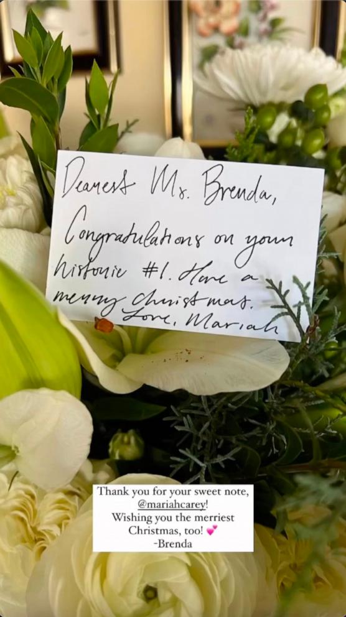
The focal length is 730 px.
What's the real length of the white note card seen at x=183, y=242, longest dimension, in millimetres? 91 mm
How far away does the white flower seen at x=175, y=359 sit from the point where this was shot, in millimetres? 246 mm
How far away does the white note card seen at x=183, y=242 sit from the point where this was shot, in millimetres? 254 mm
